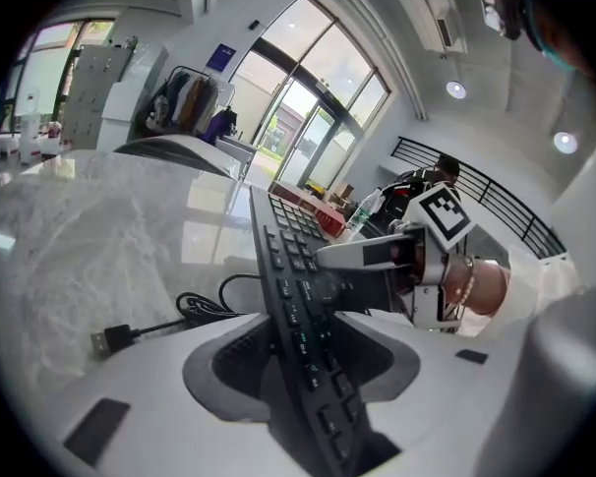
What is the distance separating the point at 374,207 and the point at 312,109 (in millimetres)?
3521

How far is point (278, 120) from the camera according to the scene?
2.67 metres

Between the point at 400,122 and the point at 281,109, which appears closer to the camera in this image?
the point at 281,109

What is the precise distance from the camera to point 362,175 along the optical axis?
428.8 centimetres

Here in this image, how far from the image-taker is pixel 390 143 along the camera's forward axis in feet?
12.84

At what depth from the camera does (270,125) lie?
2.67m

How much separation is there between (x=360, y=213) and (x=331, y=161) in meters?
3.92

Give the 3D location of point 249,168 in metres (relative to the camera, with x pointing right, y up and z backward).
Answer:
(-1.016, 1.458, -2.908)

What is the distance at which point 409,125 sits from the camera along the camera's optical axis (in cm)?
368.7

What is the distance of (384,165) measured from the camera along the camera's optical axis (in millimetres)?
4256

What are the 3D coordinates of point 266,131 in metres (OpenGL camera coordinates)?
(-0.662, 2.205, -2.693)

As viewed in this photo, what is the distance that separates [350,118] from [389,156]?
198.5 centimetres

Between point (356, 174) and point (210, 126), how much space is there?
3.89m

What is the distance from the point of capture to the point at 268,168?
321.0 cm

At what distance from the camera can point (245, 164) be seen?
221.5 centimetres

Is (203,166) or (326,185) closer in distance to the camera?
(203,166)

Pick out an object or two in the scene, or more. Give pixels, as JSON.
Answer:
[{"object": "cable", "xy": [198, 317]}]
